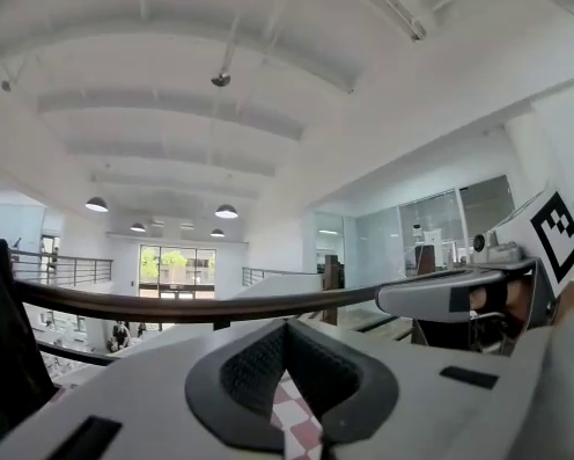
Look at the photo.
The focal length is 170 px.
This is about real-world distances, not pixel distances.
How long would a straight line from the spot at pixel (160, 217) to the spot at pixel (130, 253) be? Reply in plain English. distance from the spot at pixel (160, 217) to the spot at pixel (130, 253) is roughly 174.9 centimeters
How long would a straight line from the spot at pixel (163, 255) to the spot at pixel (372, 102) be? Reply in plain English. distance from the spot at pixel (163, 255) to the spot at pixel (372, 102) is roughly 682.4 centimeters
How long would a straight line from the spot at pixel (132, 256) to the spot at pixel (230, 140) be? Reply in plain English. distance from the spot at pixel (132, 256) to the spot at pixel (230, 140) is roughly 534.4 centimeters
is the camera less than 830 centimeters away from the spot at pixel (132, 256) Yes
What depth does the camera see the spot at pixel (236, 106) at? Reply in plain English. In camera coordinates, the spot at pixel (236, 106) has a depth of 253.1 centimeters.
